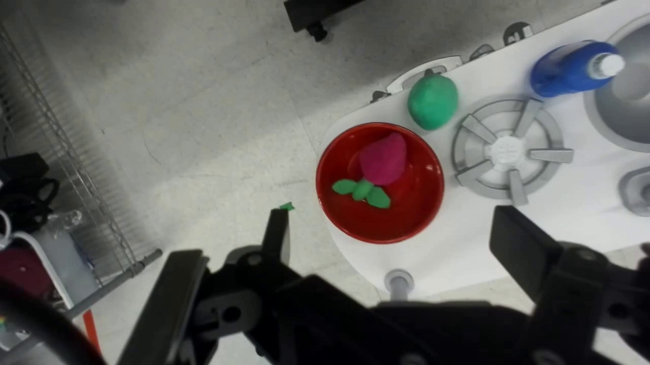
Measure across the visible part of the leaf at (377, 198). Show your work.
True span ≈ 3.4 cm
Edges: (370, 191), (387, 208)
Span in pixels = √((387 − 370)² + (208 − 191)²) = 24 px
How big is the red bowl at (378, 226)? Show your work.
True span ≈ 15.7 cm
Edges: (335, 138), (424, 228)
Span in pixels = √((424 − 335)² + (228 − 138)²) = 127 px
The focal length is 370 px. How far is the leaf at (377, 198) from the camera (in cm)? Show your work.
Distance from the camera = focal length × true span ÷ span in pixels = 370 × 3.4 ÷ 24 = 52.4 cm
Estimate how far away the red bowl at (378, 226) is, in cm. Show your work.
Distance from the camera = focal length × true span ÷ span in pixels = 370 × 15.7 ÷ 127 = 45.7 cm
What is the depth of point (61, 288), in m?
1.011
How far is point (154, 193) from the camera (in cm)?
116.5
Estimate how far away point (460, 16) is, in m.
0.867
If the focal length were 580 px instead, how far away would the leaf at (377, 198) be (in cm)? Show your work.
Distance from the camera = focal length × true span ÷ span in pixels = 580 × 3.4 ÷ 24 = 82.2 cm
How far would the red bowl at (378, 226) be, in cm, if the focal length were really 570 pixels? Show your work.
Distance from the camera = focal length × true span ÷ span in pixels = 570 × 15.7 ÷ 127 = 70.5 cm
